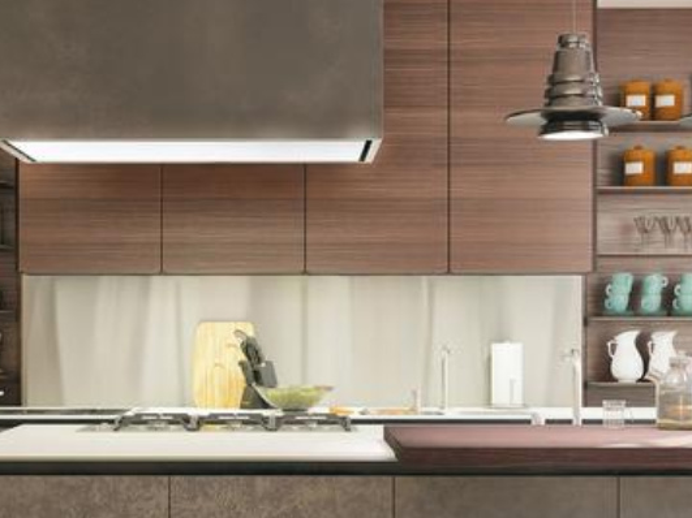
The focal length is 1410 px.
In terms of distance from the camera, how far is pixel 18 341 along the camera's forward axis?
6.93 metres

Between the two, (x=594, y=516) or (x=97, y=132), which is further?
(x=97, y=132)

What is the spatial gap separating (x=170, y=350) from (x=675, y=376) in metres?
3.29

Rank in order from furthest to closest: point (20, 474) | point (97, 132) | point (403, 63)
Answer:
1. point (403, 63)
2. point (97, 132)
3. point (20, 474)

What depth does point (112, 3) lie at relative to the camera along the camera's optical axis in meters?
4.72

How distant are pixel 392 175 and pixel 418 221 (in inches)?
9.6

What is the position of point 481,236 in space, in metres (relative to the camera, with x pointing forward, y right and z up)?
(6.49, 0.62, 0.10)

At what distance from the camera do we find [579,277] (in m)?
6.81

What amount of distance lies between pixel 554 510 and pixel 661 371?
0.60m

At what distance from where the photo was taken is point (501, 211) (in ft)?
21.3

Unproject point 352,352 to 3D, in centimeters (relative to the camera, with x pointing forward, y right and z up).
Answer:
(680, 3, -45)

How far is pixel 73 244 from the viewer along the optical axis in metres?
6.58

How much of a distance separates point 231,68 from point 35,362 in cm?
264

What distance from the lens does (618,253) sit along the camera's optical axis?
7098mm

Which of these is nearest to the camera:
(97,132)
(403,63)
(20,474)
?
(20,474)

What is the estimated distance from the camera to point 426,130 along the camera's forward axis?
650cm

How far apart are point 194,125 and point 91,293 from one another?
234cm

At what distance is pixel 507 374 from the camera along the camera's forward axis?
672 centimetres

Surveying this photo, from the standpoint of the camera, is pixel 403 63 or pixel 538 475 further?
pixel 403 63

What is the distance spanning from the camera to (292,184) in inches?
258

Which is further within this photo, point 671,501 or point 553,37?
point 553,37

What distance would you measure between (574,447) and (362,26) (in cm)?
184

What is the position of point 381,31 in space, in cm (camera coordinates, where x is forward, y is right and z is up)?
(479, 12, 75)
